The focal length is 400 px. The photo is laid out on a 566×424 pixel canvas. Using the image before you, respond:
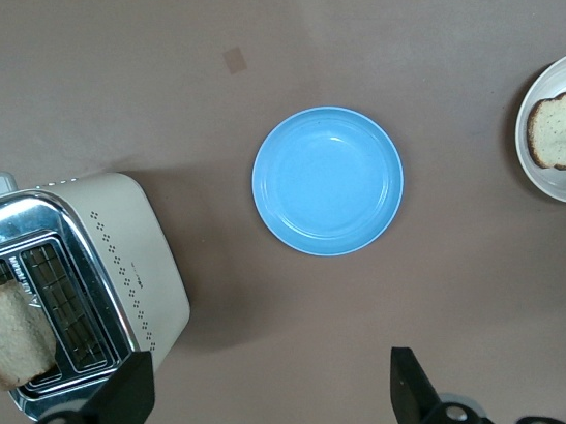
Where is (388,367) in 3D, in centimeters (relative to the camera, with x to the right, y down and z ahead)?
(15.9, 23.5, 59.8)

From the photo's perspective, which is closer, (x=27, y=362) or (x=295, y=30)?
(x=27, y=362)

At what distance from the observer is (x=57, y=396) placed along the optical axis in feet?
1.43

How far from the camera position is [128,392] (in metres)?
0.13

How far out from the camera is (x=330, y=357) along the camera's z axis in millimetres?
602

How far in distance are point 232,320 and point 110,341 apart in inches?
8.23

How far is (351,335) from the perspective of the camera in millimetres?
592

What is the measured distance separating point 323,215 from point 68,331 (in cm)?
32.8

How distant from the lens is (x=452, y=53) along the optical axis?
19.84 inches

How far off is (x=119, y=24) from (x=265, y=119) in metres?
0.23

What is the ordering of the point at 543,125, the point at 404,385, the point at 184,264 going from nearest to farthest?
the point at 404,385, the point at 543,125, the point at 184,264

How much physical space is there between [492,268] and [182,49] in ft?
1.71

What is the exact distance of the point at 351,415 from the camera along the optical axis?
2.033 ft

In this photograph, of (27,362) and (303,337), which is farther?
(303,337)

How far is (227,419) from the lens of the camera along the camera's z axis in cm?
63.6

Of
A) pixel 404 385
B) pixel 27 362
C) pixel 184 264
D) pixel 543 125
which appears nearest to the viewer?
pixel 404 385

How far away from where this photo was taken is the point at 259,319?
59.8cm

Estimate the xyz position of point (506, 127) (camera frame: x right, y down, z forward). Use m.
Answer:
(0.298, -0.112, 0.517)

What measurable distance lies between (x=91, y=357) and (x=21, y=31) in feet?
1.42

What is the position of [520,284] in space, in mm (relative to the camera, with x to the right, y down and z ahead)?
(341, 105, 558)

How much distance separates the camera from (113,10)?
1.722 feet

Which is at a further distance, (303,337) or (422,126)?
(303,337)

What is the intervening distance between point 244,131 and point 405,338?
0.38m
